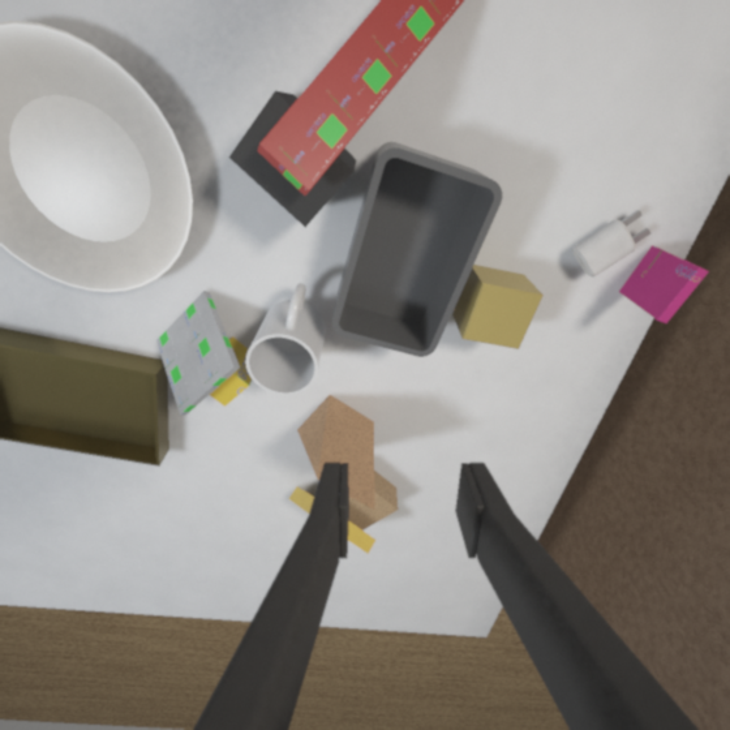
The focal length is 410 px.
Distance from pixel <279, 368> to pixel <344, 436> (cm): 11.0
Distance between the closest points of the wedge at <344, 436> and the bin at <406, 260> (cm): 12.1
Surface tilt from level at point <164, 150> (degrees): 27
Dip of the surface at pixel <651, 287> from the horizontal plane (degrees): 90
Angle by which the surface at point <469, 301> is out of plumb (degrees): 2
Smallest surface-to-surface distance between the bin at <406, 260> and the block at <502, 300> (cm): 1.9
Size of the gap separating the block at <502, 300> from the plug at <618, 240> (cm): 4.9
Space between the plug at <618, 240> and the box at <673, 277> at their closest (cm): 2.0
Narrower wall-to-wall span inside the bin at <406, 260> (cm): 9.3
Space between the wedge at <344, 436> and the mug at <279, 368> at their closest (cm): 6.4
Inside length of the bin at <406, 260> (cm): 15.7
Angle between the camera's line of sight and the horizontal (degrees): 58
